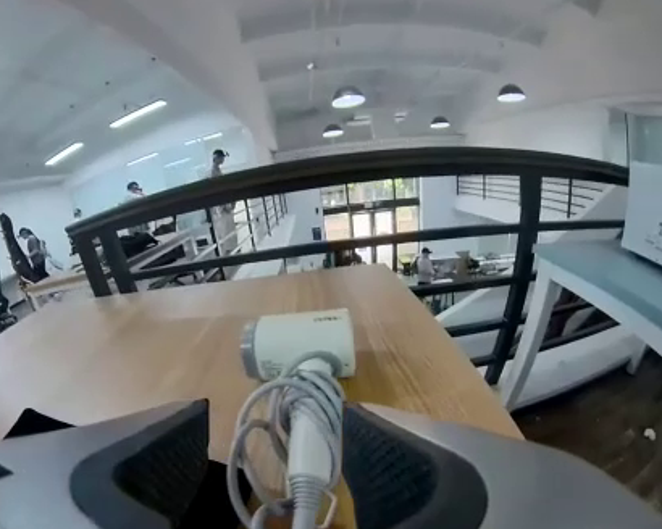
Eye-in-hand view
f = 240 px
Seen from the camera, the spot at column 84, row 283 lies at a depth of 35.8 in.
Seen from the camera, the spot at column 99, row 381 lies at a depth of 8.7 in.
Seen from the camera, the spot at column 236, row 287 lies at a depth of 20.6 in.
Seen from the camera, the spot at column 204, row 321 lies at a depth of 15.0 in.
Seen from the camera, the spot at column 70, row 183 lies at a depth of 147.5 in.
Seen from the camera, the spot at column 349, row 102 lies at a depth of 147.8 in.
